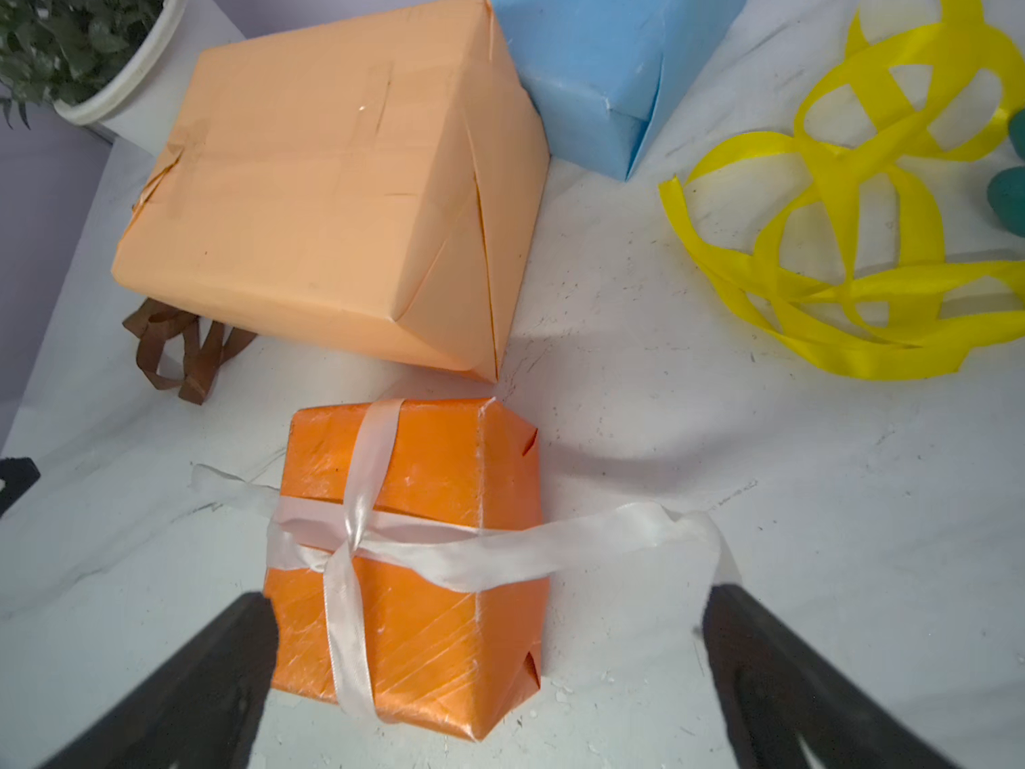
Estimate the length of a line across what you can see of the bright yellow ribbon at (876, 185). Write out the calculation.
Actual size ≈ 16.5 cm
Edge pixels: (811, 90), (985, 344)
Size in pixels = √((985 − 811)² + (344 − 90)²) = 308 px
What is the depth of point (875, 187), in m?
0.255
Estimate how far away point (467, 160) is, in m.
0.230
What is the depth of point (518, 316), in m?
0.320
